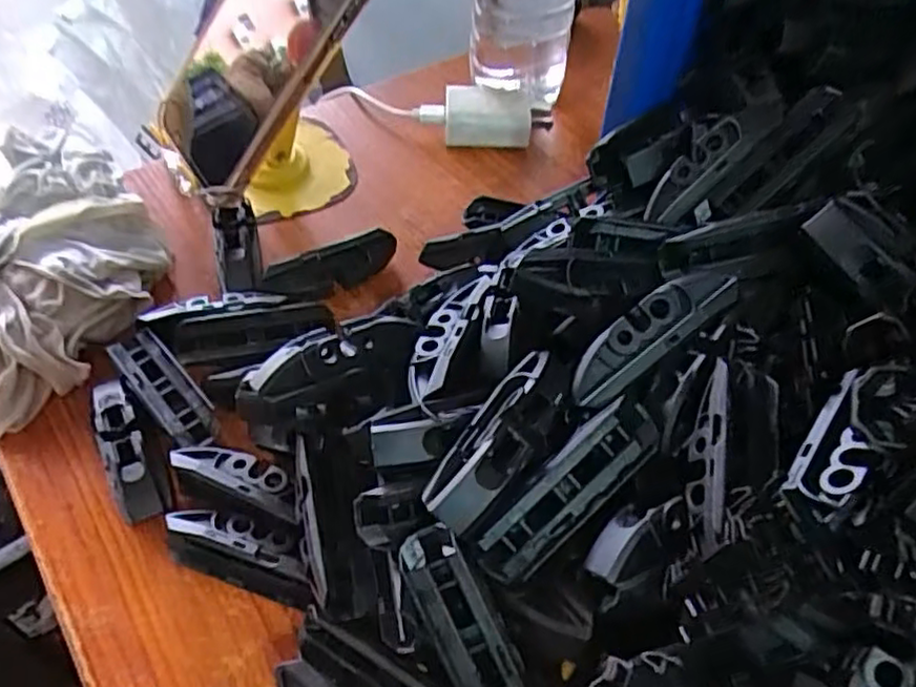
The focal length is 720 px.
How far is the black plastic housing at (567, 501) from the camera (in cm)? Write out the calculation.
Edge pixels: (485, 571), (646, 410)
True span ≈ 7.4 cm
Apparent span = √((646 − 485)² + (571 − 410)²) = 228 px
Distance from the camera = focal length × true span ÷ apparent span = 720 × 7.4 ÷ 228 = 23.4 cm
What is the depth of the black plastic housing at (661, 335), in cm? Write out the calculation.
Edge pixels: (572, 397), (728, 273)
True span ≈ 6.9 cm
Apparent span = √((728 − 572)² + (397 − 273)²) = 199 px
Distance from the camera = focal length × true span ÷ apparent span = 720 × 6.9 ÷ 199 = 25.0 cm
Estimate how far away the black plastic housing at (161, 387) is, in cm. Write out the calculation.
Edge pixels: (124, 338), (209, 442)
True span ≈ 5.9 cm
Apparent span = √((209 − 124)² + (442 − 338)²) = 134 px
Distance from the camera = focal length × true span ÷ apparent span = 720 × 5.9 ÷ 134 = 31.7 cm
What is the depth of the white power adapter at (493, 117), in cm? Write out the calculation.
Edge pixels: (444, 119), (532, 119)
True span ≈ 5.6 cm
Apparent span = 532 − 444 = 88 px
Distance from the camera = focal length × true span ÷ apparent span = 720 × 5.6 ÷ 88 = 45.8 cm
